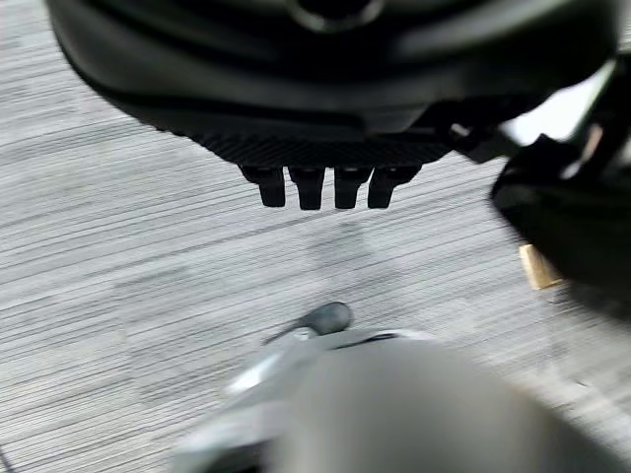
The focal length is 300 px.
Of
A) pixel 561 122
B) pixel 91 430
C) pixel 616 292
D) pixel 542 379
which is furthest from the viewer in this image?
pixel 542 379

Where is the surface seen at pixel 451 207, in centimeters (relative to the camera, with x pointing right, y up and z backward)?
(26.8, 9.3, -66.7)

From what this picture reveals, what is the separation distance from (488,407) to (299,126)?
0.175 meters

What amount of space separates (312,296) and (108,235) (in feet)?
1.326

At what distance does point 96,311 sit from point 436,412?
627 mm

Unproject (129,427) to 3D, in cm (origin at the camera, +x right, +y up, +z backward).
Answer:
(-35.4, -31.3, -52.4)

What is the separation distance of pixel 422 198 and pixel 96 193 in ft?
2.164

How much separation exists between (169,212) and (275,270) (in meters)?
0.237

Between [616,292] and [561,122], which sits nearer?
[561,122]

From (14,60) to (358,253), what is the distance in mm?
804

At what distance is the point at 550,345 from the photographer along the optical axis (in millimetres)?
659

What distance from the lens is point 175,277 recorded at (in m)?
0.574

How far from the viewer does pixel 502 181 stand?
0.113 m

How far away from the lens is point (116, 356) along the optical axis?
1.784ft

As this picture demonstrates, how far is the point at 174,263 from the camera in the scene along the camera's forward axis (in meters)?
0.576

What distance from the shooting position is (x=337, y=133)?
64 millimetres

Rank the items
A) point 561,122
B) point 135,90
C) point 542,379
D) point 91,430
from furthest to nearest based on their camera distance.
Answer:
point 542,379
point 91,430
point 561,122
point 135,90

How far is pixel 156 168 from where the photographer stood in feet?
1.948

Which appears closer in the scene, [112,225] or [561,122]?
[561,122]

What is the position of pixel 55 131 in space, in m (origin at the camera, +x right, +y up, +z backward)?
(-0.537, 0.230, -0.577)

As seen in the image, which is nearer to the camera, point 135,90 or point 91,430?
point 135,90

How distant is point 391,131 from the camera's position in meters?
0.064

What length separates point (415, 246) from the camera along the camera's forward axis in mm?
644
